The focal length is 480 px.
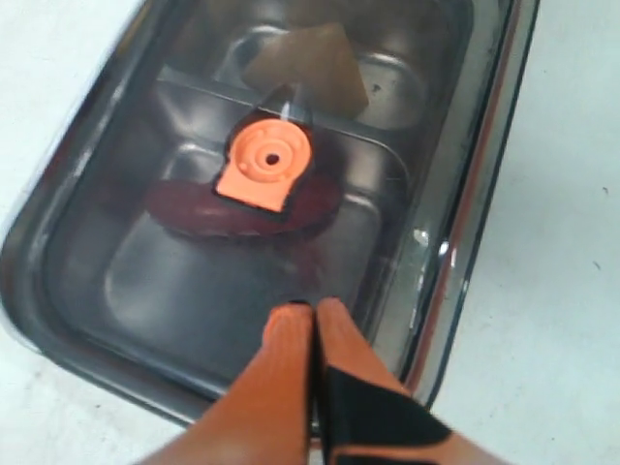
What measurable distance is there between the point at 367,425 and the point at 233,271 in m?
0.173

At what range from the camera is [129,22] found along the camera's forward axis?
227mm

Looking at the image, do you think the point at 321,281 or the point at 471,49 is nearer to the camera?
the point at 471,49

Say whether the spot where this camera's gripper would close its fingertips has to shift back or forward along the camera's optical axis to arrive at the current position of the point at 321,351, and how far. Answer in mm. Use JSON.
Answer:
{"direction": "back", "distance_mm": 26}

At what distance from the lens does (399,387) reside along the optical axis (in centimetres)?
7.9

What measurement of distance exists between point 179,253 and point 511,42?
0.584 feet

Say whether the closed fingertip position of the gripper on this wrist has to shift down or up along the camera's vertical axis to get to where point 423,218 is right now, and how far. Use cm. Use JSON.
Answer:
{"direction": "up", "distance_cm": 2.9}

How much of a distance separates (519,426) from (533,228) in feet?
0.302

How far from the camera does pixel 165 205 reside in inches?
9.38

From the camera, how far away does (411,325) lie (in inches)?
6.17

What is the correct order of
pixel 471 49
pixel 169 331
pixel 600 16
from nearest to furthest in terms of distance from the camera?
pixel 471 49, pixel 169 331, pixel 600 16

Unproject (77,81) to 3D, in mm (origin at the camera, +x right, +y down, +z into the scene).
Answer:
(-143, -79, 296)

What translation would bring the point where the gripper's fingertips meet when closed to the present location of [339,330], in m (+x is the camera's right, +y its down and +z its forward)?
(0.005, -0.007, -0.021)

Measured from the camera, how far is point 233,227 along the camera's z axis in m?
0.232

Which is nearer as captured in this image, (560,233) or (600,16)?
(560,233)

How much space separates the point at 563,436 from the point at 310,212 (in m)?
0.145

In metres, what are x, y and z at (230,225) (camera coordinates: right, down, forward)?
(-0.038, 0.007, 0.232)

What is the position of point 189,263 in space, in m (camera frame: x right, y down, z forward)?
(-0.059, 0.026, 0.237)

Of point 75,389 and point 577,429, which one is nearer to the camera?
point 577,429

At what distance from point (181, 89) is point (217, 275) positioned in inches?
3.69

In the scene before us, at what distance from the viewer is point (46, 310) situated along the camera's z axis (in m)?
0.181

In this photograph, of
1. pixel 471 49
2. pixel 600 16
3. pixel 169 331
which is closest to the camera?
pixel 471 49

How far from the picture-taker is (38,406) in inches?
8.91

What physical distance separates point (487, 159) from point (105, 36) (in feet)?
0.832

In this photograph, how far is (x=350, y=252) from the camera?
0.234m

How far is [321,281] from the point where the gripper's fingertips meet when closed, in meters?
0.110

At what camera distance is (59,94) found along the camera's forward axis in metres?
0.294
